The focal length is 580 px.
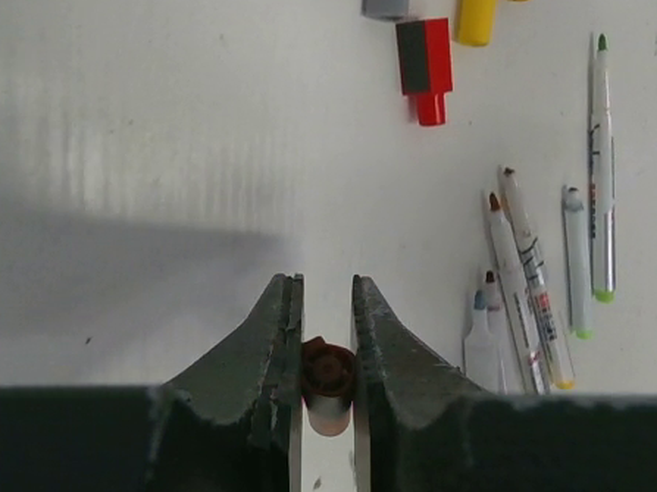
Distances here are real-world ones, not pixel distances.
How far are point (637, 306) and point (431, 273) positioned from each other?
201mm

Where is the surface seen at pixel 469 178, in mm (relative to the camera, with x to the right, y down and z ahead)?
(54, -26, 218)

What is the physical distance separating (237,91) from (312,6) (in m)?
0.034

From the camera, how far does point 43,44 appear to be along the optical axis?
118 mm

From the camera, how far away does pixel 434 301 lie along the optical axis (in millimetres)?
219

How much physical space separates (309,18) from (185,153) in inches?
2.07

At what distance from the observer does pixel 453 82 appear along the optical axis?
0.201 meters

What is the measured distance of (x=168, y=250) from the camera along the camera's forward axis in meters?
0.146

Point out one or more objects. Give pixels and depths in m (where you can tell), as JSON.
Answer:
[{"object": "dark red cap", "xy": [328, 378], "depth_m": 0.113}, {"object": "grey band", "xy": [425, 71]}]

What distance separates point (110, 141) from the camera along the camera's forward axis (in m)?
0.131

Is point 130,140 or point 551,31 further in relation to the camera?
point 551,31

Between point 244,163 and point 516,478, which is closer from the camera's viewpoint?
point 516,478

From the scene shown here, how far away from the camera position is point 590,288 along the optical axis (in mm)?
288

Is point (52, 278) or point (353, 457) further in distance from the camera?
point (353, 457)

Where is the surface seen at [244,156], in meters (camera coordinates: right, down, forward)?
(-0.023, -0.024, 0.155)

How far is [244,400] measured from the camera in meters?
0.073

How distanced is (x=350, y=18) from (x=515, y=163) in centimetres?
10.4

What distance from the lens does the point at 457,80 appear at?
203 mm
